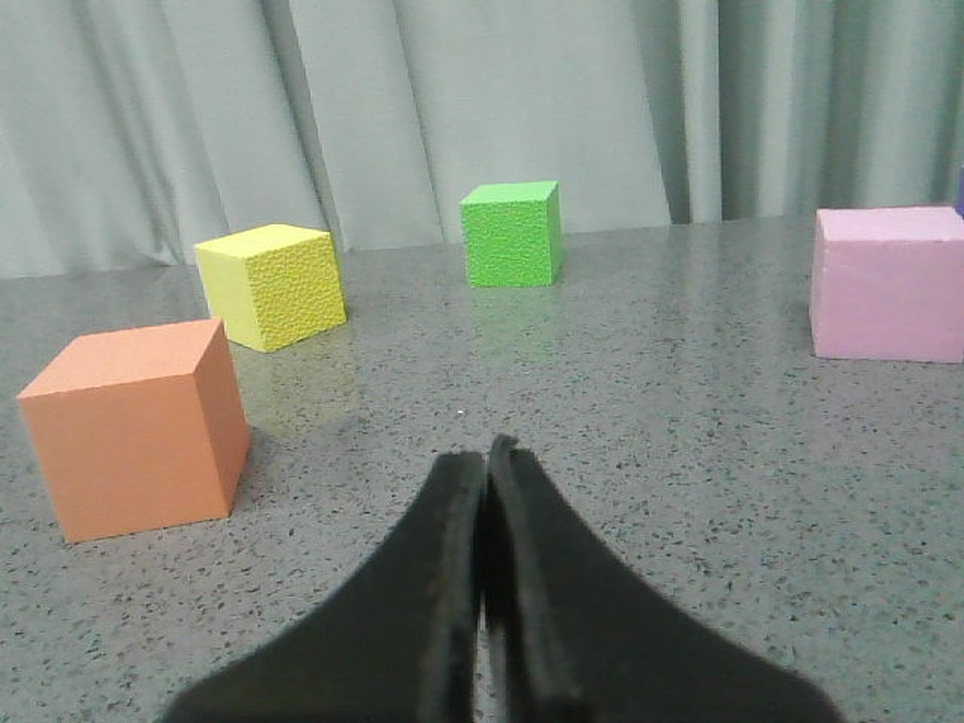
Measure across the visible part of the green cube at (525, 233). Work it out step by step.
Real size ≈ 6.8 cm
Edge pixels: (465, 237), (560, 232)
Size in the image = √((560 − 465)² + (237 − 232)²) = 95 px
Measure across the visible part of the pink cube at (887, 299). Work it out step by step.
Real size ≈ 7.7 cm
Edge pixels: (887, 208), (887, 359)
Size in the image = 359 − 208 = 151 px
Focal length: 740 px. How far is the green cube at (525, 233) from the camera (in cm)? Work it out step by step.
Distance from the camera = focal length × real size ÷ size in the image = 740 × 6.8 ÷ 95 = 53.0 cm
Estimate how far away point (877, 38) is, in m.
0.589
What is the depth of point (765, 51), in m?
0.601
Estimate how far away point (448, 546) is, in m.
0.086
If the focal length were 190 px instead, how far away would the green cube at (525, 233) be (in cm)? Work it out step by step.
Distance from the camera = focal length × real size ÷ size in the image = 190 × 6.8 ÷ 95 = 13.6 cm
